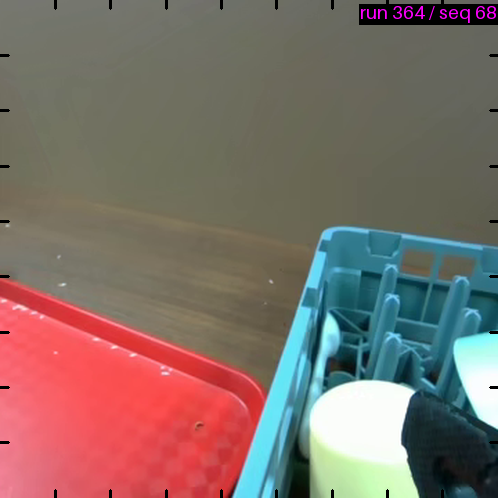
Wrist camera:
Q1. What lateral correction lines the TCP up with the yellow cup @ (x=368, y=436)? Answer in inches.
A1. Right: 3.0 inches

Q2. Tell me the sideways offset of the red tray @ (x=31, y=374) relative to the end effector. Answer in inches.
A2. Left: 5.4 inches

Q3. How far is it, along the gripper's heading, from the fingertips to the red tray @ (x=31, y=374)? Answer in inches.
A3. 9.0 inches

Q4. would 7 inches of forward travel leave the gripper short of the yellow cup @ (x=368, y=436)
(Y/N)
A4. N

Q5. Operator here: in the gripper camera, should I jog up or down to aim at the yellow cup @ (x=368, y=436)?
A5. Down

